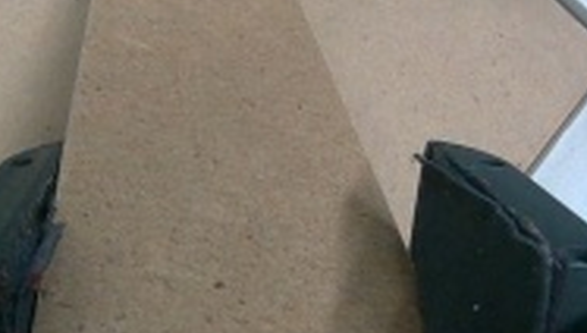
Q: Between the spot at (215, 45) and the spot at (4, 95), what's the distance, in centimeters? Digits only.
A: 5.0
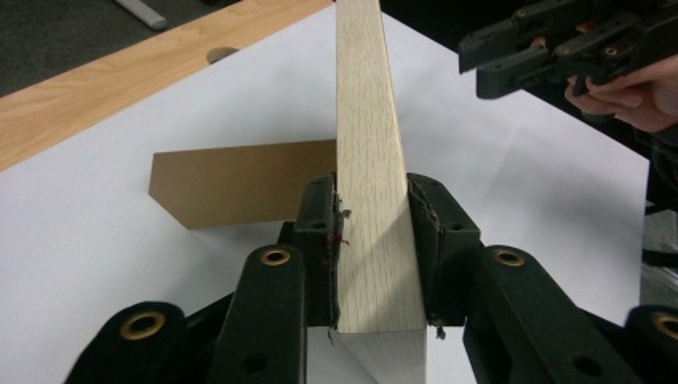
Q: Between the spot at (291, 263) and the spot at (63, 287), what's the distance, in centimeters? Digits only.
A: 23.9
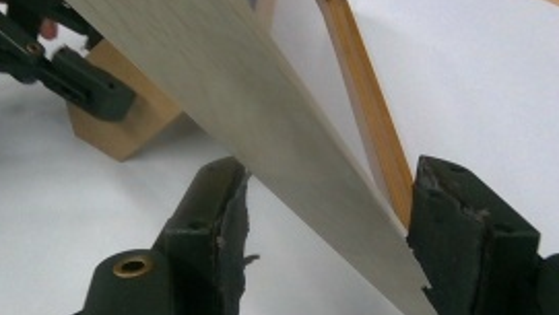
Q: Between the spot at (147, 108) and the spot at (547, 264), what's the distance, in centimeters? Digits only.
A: 20.7
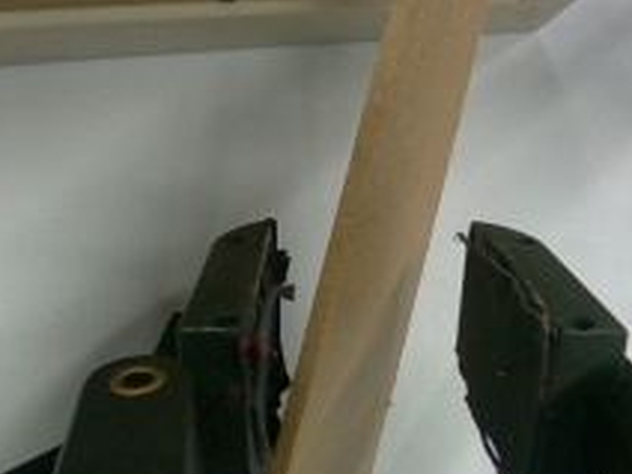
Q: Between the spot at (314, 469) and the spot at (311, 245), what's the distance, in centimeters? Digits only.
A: 10.7
